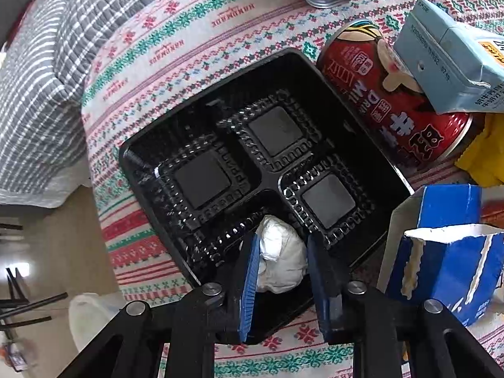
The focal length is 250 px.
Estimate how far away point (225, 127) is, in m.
0.133
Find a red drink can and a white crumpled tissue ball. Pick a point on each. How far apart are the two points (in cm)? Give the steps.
Red drink can: at (390, 103), depth ≈ 11.4 cm
White crumpled tissue ball: at (283, 260), depth ≈ 11.3 cm
Difference across the image ≈ 9.2 cm
Depth difference = 11.4 - 11.3 = 0.1 cm
Straight-line distance = √(difference across the image² + depth difference²) = √(9.2² + 0.1²) = 9.2 cm
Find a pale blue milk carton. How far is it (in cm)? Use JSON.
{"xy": [469, 70], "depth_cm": 7.3}
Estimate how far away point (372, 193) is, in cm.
13.1
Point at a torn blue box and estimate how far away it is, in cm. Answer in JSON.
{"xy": [448, 260], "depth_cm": 7.1}
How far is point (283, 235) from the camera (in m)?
0.118
